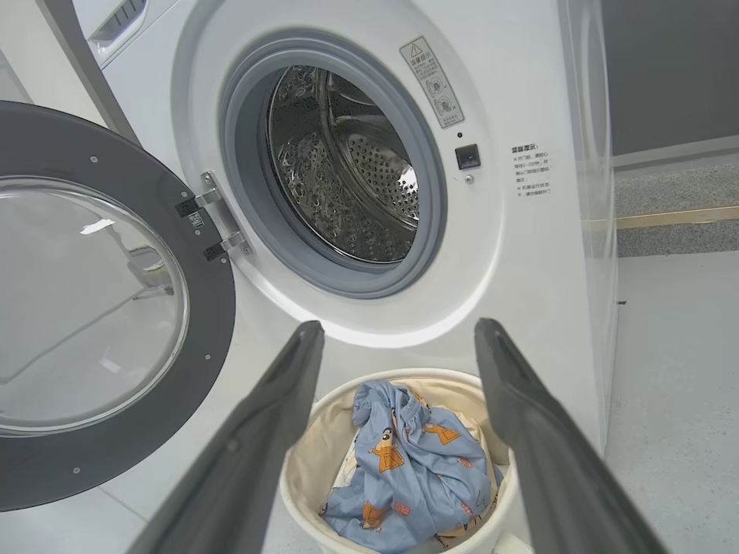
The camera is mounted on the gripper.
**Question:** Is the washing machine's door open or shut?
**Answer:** The washing machine's door is open, swung out to the left.

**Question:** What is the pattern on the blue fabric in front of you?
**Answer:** The blue fabric is printed with orange and yellow cartoon-like figures.

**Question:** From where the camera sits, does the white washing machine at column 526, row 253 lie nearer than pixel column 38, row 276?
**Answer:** Yes

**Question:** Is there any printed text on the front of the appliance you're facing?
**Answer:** Yes, there is printed text on its front, to the right of the round opening.

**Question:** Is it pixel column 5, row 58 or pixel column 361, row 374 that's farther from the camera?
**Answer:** Pixel column 5, row 58

